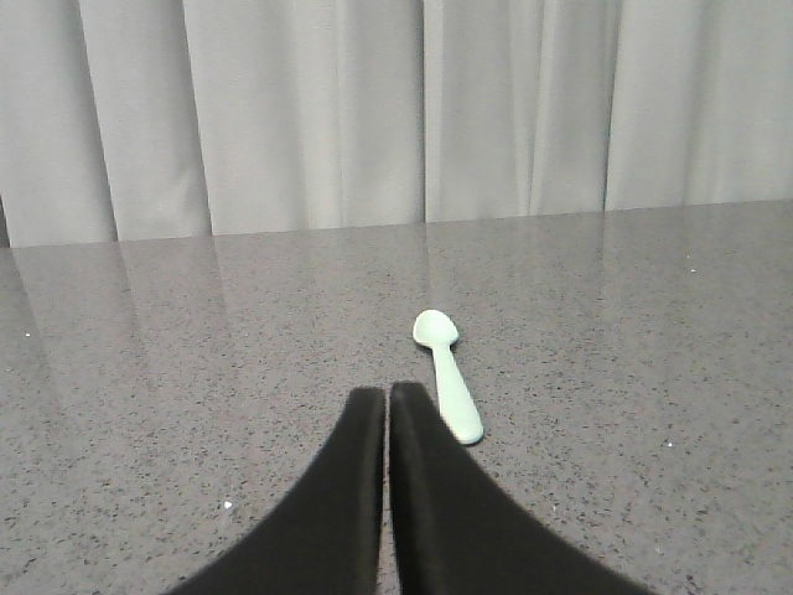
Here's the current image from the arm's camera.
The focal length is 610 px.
How far does the spoon sit from the gripper fingertips? Tell me briefly. The spoon is located 32.2 cm from the end effector's fingertips.
